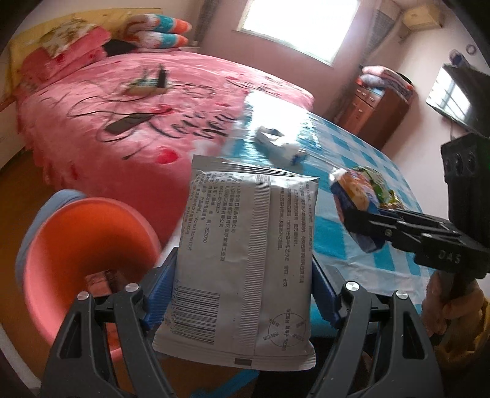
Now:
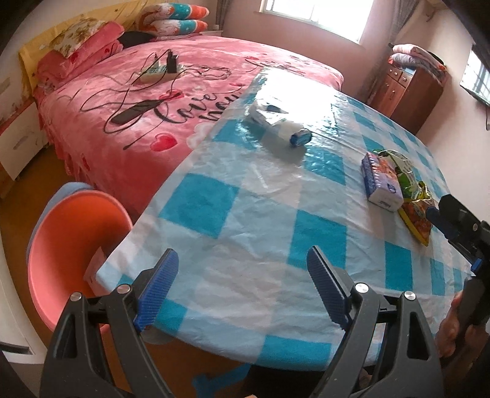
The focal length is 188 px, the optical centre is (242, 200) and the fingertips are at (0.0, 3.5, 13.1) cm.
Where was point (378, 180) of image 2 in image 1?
[359, 190]
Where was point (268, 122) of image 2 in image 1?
[273, 144]
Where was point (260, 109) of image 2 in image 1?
[264, 132]
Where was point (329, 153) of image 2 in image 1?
[319, 169]
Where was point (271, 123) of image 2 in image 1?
[277, 145]
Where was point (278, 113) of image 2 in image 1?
[278, 136]
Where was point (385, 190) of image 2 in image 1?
[365, 197]
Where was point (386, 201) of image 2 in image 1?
[367, 205]
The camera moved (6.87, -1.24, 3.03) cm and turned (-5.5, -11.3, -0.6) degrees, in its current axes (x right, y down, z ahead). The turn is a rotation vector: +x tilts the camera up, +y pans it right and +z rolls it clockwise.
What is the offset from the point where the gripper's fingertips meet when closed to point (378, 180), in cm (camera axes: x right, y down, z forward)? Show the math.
In image 1: (359, 190)
Lens distortion: large, but it has little effect on this depth
With the camera's turn undone = (359, 190) rotated by (5.5, 11.3, 0.6) degrees = (420, 170)
Shift in x = 420 - 378 = 42 px
Pixels from centre = 420 - 242 = 178 px
Depth = (focal length * move right - pixels from centre * move ahead) / shift = (188 * 6.87 - 178 * 3.03) / 42 = (1291.56 - 539.34) / 42 = 752.22 / 42 = 17.9 cm
Right of the camera ≈ 16.2 cm
Down from the camera ≈ -2.3 cm
From the fingertips = (right, down, depth) - fingertips = (16.2, -2.3, 17.9) - (0.0, 3.5, 13.1) = (16.2, -5.8, 4.8) cm
Between the fingers? no
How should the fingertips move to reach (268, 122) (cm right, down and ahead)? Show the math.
In image 1: (273, 144)
Lens distortion: small
With the camera's turn undone = (273, 144) rotated by (5.5, 11.3, 0.6) degrees = (316, 120)
Shift in x = 316 - 268 = 48 px
Pixels from centre = 316 - 242 = 74 px
Depth = (focal length * move right - pixels from centre * move ahead) / shift = (188 * 6.87 - 74 * 3.03) / 48 = (1291.56 - 224.22) / 48 = 1067.34 / 48 = 22.2 cm
Right of the camera ≈ 3.4 cm
Down from the camera ≈ -9.8 cm
From the fingertips = (right, down, depth) - fingertips = (3.4, -9.8, 22.2) - (0.0, 3.5, 13.1) = (3.4, -13.3, 9.1) cm
Between the fingers? no
